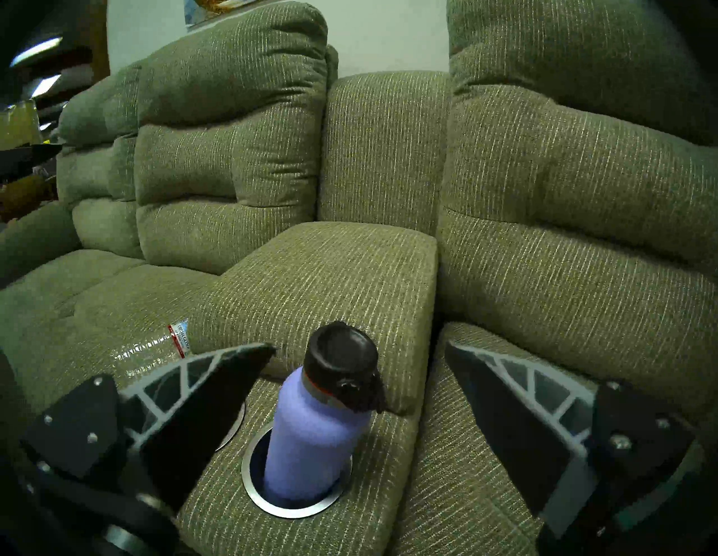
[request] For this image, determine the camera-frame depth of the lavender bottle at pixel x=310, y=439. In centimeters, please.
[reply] 17.8 centimeters
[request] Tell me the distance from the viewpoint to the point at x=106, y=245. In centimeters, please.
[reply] 84.9 centimeters
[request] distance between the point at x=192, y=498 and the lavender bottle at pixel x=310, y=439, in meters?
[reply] 0.159 meters
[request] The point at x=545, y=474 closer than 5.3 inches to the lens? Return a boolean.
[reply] True
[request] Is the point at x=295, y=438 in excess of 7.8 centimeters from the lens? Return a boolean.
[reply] True
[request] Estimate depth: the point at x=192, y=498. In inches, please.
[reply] 8.2 inches
